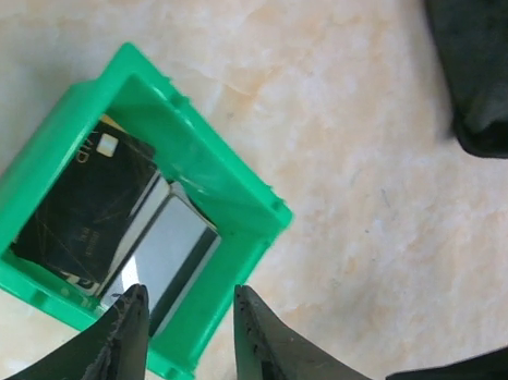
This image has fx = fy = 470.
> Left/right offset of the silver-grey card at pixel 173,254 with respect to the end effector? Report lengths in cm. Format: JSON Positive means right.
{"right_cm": -1}
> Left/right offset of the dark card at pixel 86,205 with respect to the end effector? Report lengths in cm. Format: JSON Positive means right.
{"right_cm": -6}
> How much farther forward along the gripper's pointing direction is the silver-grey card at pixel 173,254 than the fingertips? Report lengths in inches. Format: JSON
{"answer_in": 5}
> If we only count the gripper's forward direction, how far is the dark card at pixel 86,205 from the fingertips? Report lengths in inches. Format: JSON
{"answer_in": 4}
